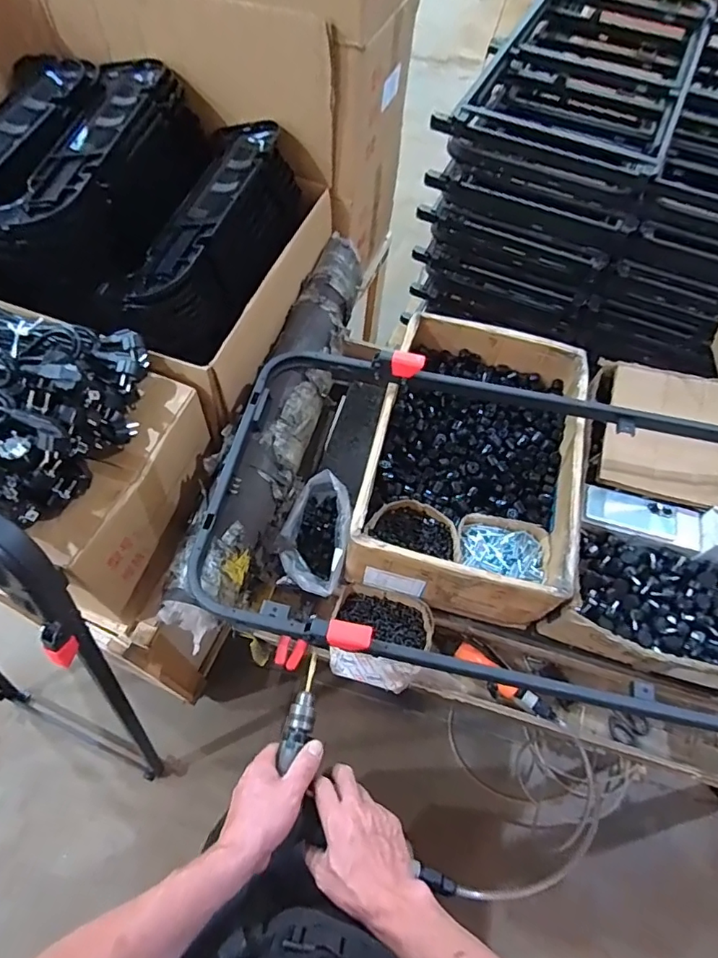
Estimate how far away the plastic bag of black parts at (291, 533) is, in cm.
92.6
